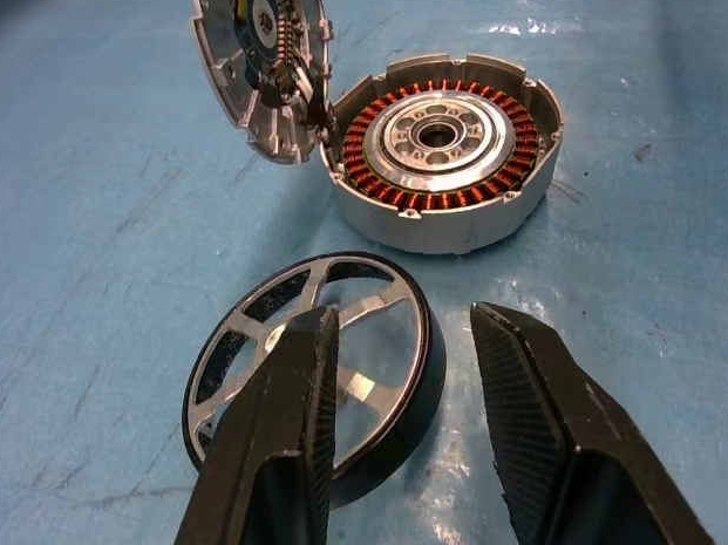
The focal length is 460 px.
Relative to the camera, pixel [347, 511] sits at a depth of 13.6 cm.
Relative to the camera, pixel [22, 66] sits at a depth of 34.9 cm.
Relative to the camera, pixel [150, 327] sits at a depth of 18.9 cm.
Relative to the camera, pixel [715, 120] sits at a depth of 20.5 cm.
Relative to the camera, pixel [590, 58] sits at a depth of 24.8 cm.
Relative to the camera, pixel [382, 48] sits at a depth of 28.1 cm.
